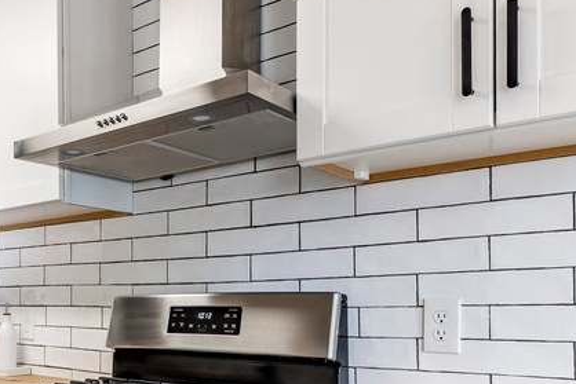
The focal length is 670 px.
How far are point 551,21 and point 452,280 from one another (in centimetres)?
62

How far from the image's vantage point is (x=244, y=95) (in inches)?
58.4

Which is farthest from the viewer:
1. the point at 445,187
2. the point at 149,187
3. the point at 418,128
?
the point at 149,187

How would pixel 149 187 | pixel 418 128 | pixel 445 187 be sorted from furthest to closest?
pixel 149 187 > pixel 445 187 > pixel 418 128

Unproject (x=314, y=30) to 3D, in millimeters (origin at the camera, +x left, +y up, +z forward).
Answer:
(-41, 337, 1573)

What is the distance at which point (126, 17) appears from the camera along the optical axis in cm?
233

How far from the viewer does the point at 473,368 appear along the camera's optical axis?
5.39 ft

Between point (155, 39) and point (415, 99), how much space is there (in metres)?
1.15

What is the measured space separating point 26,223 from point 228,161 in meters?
0.97

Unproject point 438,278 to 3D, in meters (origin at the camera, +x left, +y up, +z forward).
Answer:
(-0.34, -0.22, 1.72)

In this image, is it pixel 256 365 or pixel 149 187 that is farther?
pixel 149 187

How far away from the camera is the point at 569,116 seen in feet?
4.28

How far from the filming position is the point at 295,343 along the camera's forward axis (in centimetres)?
175

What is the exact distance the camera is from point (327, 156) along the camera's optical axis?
152 centimetres

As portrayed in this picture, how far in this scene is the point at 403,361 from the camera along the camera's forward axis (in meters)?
1.73

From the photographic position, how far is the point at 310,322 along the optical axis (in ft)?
5.76

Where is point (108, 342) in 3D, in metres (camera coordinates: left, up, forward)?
(0.57, -0.48, 2.07)

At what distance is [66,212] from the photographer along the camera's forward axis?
2268 millimetres

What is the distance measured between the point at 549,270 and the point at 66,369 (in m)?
1.62

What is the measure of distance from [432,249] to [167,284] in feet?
2.76

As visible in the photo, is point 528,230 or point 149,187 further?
point 149,187

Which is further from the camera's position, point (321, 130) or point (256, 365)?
point (256, 365)

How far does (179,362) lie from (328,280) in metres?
0.50
